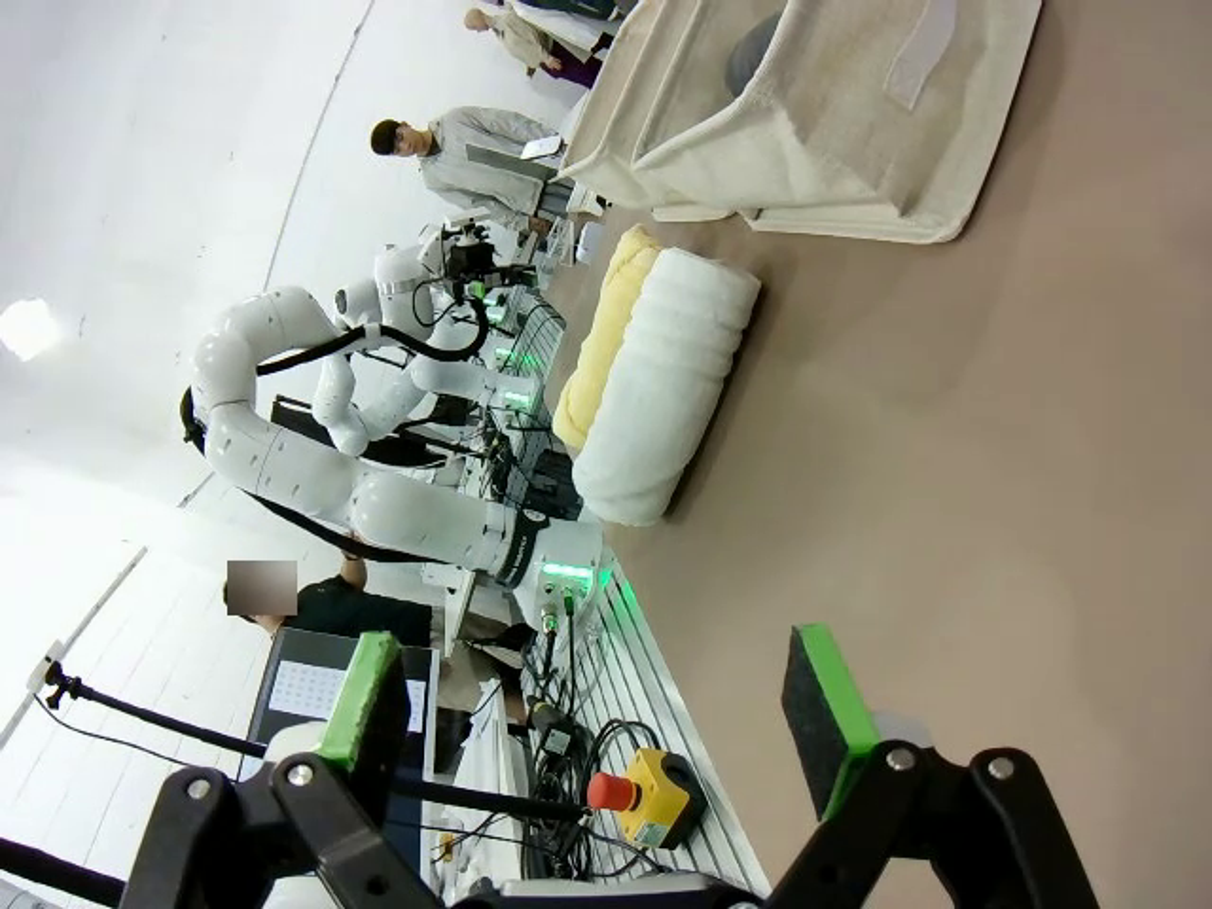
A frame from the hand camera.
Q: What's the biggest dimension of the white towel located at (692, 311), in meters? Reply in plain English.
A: The longest side of the white towel located at (692, 311) is approximately 0.205 meters.
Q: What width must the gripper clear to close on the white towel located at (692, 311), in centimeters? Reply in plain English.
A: The estimated width of the white towel located at (692, 311) is 8.2 centimeters.
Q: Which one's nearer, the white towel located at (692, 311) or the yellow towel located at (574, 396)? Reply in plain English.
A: Comparing the white towel located at (692, 311) with the yellow towel located at (574, 396), the nearer to the camera is the white towel.
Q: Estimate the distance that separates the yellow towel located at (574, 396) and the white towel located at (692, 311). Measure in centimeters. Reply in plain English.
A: The distance of the yellow towel located at (574, 396) from the white towel located at (692, 311) is about 21.1 centimeters.
